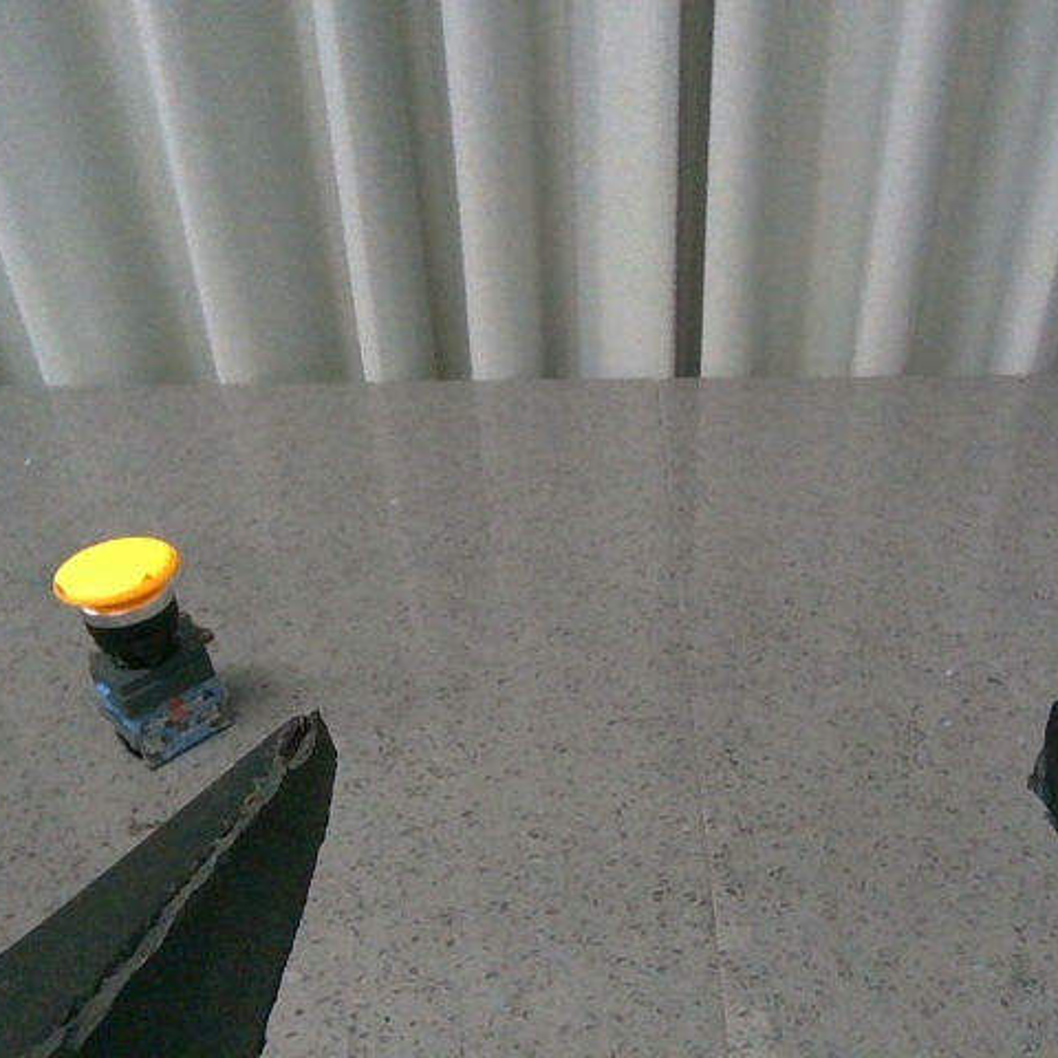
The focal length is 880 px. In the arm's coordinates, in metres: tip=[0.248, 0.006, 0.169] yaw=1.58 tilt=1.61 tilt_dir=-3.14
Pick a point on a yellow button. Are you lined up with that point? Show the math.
Yellow button: at (137, 642)
Going straight down, the gripper lands: below the image
Offset right in the image ≈ -0.162 m
Offset up in the image ≈ 0.162 m
Image right, in the arm's axes = (cos(yaw), sin(yaw)) = (cos(1.58), sin(1.58)) = (-0.009, 1.000)
Image up, in the arm's axes = (-sin(yaw), cos(yaw)) = (-1.000, -0.009)
Move = offset right × image right + offset up × image up = -0.162 × (-0.009, 1.000) + 0.162 × (-1.000, -0.009) = (-0.161, -0.163) m
Goal = tip + move = (0.248, 0.006) + (-0.161, -0.163) = (0.087, -0.157) m
Distance to move = √((-0.161)² + (-0.163)²) = 0.229 m
Lined up (within 0.02 m)? 0.229 ≥ 0.02, so no
